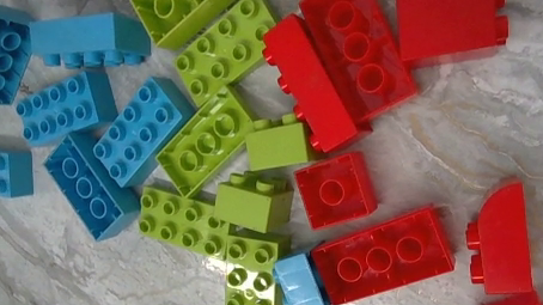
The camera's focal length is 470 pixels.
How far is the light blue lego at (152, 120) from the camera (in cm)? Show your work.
Real span ≈ 6.7 cm
Opposite edges: (110, 175), (178, 88)
Span in pixels = √((178 − 110)² + (175 − 88)²) = 110 px
Depth = focal length × real span ÷ span in pixels = 470 × 6.7 ÷ 110 = 28.6 cm
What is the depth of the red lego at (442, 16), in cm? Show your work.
Real span ≈ 4.0 cm
Opposite edges: (399, 24), (500, 7)
Span in pixels = √((500 − 399)² + (24 − 7)²) = 102 px
Depth = focal length × real span ÷ span in pixels = 470 × 4.0 ÷ 102 = 18.4 cm
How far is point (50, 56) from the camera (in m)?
0.276
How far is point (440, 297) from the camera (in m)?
0.243
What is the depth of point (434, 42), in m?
0.194
